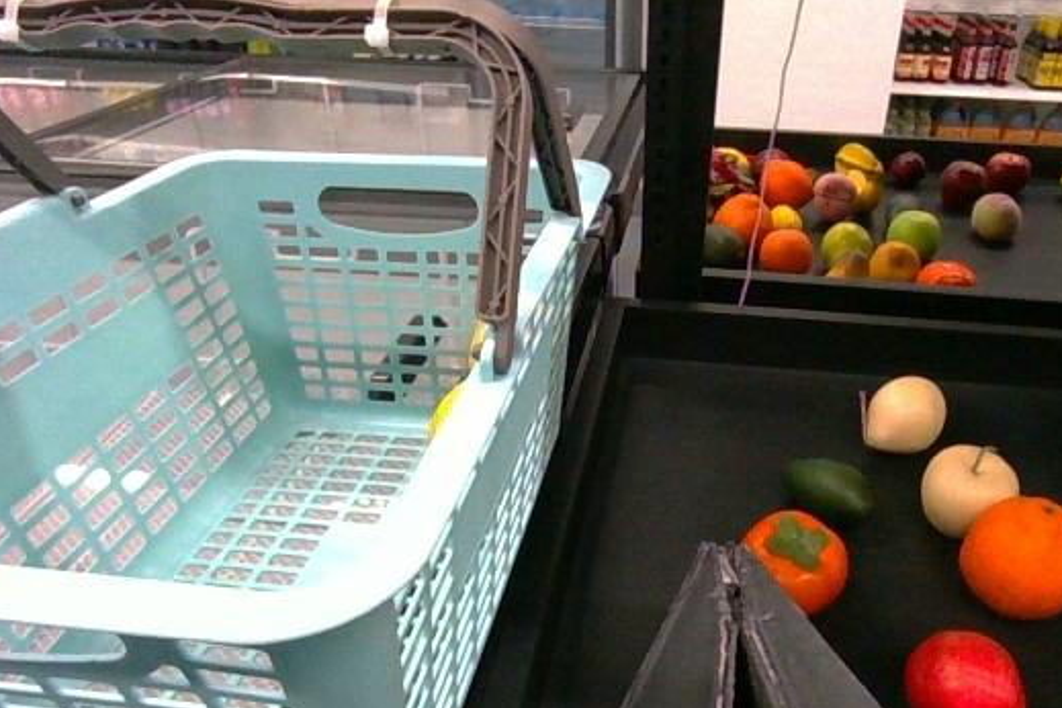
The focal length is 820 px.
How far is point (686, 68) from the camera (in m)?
0.835
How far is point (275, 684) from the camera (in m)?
0.254
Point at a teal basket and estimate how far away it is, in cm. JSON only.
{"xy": [172, 627], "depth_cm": 19.2}
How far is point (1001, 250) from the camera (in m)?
1.327
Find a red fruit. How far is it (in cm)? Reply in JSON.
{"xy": [964, 688], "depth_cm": 52.5}
